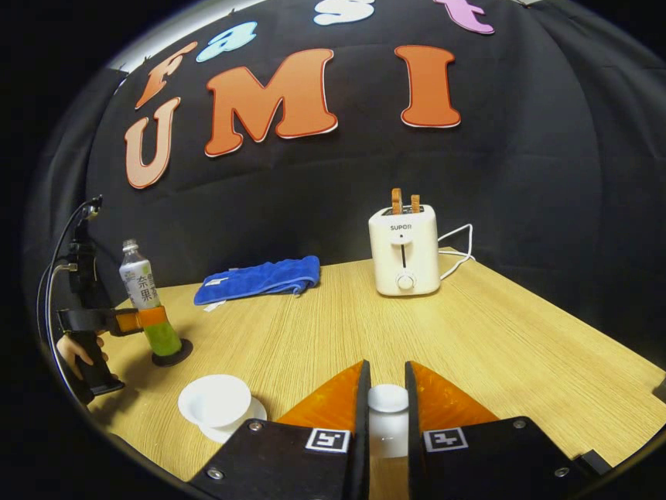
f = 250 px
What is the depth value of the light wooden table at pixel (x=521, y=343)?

roughly 208 mm

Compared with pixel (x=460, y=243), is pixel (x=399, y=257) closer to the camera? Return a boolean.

true

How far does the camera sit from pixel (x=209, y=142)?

roughly 576 mm

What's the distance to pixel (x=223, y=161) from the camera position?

roughly 598 mm

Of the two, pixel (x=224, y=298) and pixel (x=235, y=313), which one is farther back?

pixel (x=224, y=298)

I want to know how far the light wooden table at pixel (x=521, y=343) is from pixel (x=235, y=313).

roughly 505 mm

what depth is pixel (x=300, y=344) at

roughly 336 mm

